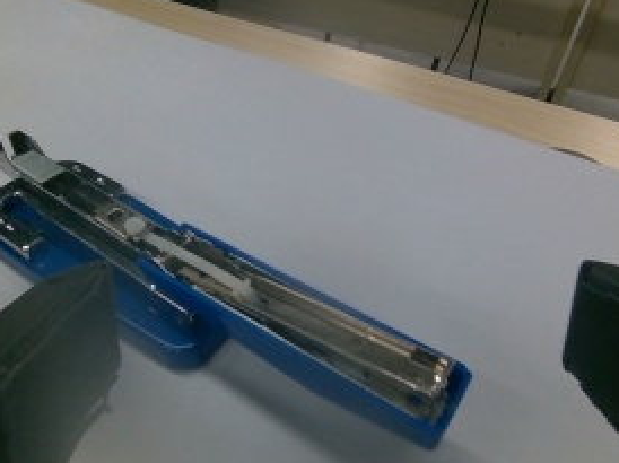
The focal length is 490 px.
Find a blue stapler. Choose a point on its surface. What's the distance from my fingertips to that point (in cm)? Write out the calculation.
Where the fingertips would meet: pixel (334, 276), depth ≈ 11.2 cm
Blue stapler: pixel (202, 296), depth ≈ 16.1 cm
Ahead = object depth - fingertip depth = 16.1 - 11.2 = 4.9 cm
Right of the fingertips ≈ -3.9 cm
Down from the fingertips ≈ 1.0 cm
Distance = √(ahead² + right² + down²) = √(4.9² + (-3.9)² + 1.0²) = 6.3 cm
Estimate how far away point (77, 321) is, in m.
0.072
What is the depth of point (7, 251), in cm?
20.5
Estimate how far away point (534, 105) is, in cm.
36.3
